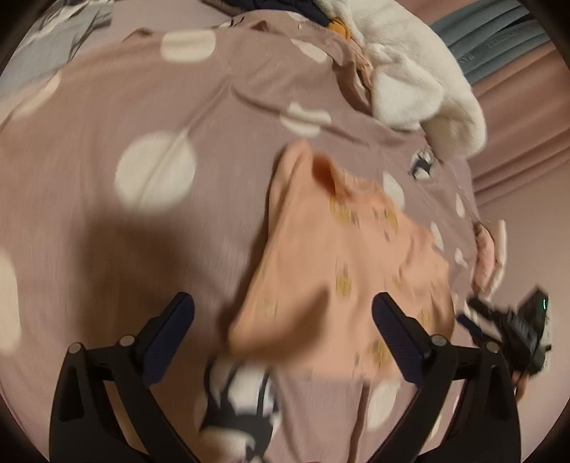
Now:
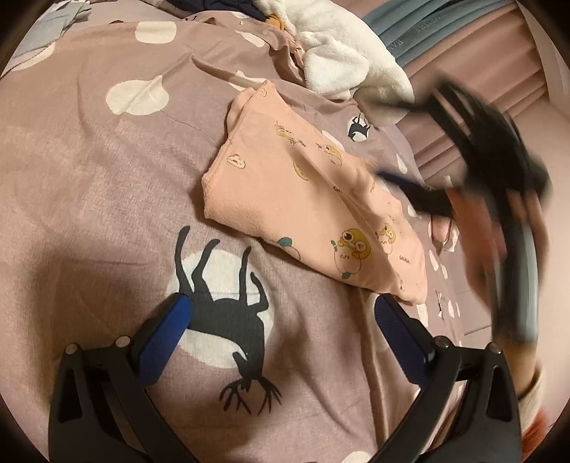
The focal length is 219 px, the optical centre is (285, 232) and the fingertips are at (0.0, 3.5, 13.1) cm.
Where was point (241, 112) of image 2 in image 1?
[287, 192]
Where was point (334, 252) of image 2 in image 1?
[354, 367]
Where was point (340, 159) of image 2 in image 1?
[396, 228]
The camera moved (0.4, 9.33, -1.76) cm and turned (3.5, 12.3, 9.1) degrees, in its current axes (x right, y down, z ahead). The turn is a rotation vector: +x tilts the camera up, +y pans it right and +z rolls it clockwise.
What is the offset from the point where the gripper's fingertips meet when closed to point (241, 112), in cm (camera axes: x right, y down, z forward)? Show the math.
Match in image 1: (287, 192)
Lens distortion: too large to triangulate
Depth by eye ≈ 17.5 cm
Right of the camera ≈ -4.0 cm
Down from the camera ≈ -10.9 cm
Offset = (right, down, depth) − fingertips = (-4.0, -10.9, 17.5) − (0.0, 3.5, 13.1) = (-4.0, -14.4, 4.4) cm
Between the fingers? no
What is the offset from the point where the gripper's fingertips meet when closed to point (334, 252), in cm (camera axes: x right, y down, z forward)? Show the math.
Match in image 1: (354, 367)
Lens distortion: too large to triangulate
Depth by eye ≈ 16.7 cm
Right of the camera = (x − centre x) × depth / focal length = (334 − 285) × 16.7 / 219 = 3.7 cm
Down from the camera = (y − centre y) × depth / focal length = (252 − 232) × 16.7 / 219 = 1.5 cm
Offset = (right, down, depth) − fingertips = (3.7, 1.5, 16.7) − (0.0, 3.5, 13.1) = (3.7, -2.0, 3.6) cm
Between the fingers? no
